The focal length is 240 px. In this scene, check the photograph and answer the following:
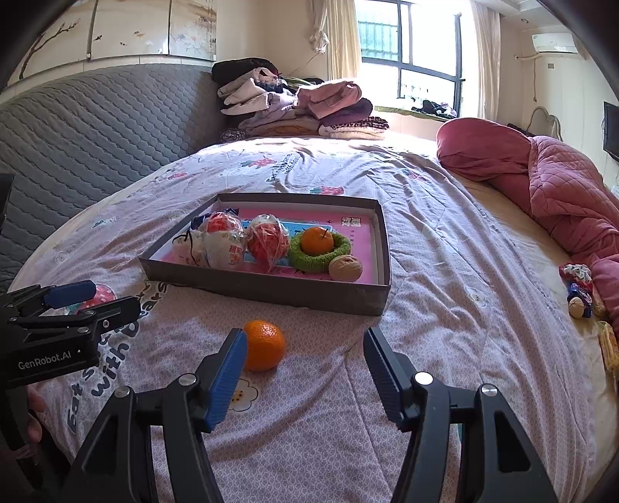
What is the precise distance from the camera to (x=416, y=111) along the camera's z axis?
2127mm

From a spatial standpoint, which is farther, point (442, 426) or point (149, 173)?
point (149, 173)

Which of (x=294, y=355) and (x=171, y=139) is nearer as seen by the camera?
(x=294, y=355)

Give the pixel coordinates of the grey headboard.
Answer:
(96, 128)

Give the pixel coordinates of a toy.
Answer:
[580, 293]

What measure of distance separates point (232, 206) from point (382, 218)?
10.93 inches

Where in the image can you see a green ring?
[312, 263]

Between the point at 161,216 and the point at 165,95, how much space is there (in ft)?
3.01

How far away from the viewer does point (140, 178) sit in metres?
0.75

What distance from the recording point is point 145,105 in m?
0.67

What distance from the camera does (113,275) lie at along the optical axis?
0.28 meters

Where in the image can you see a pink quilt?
(560, 193)

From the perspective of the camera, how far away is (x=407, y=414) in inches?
2.42

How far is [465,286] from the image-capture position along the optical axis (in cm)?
23.7

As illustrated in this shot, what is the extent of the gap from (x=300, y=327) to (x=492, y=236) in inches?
15.12

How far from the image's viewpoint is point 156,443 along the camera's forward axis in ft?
0.38

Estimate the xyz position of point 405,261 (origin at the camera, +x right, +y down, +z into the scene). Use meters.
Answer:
(0.126, -0.012, 0.287)

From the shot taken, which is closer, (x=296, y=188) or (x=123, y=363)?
(x=123, y=363)

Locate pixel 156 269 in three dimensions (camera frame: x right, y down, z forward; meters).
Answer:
(-0.188, -0.002, 0.253)

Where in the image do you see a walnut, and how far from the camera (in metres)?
[346,266], 0.234 metres

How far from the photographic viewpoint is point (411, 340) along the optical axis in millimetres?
193

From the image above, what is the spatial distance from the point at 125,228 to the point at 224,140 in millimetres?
1073

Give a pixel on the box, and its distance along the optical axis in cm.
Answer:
(270, 288), 22.8 cm
